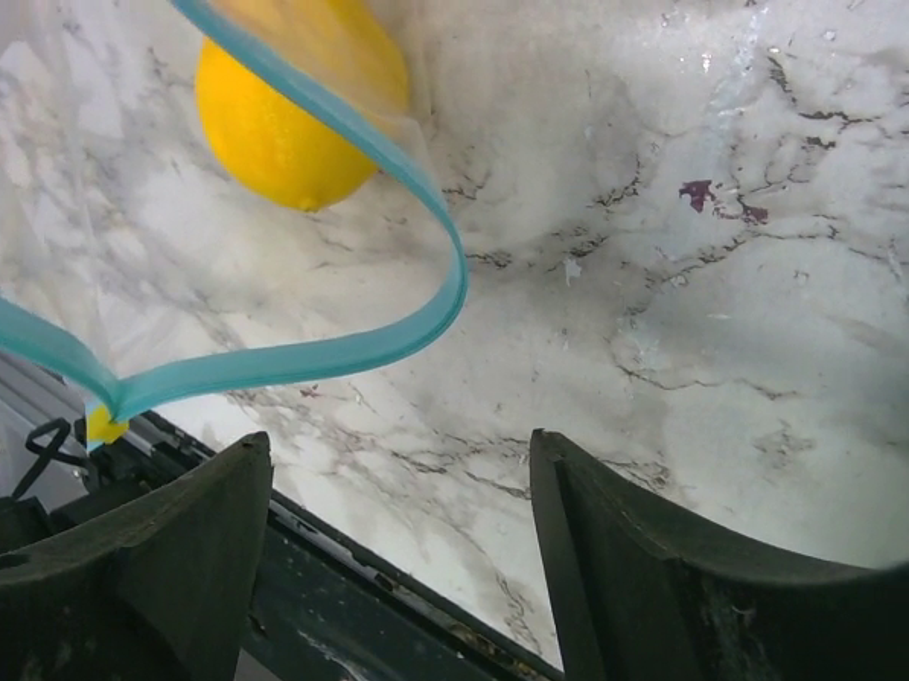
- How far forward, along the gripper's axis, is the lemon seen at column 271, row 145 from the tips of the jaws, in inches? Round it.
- Roughly 3 inches
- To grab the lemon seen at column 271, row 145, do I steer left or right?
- Left
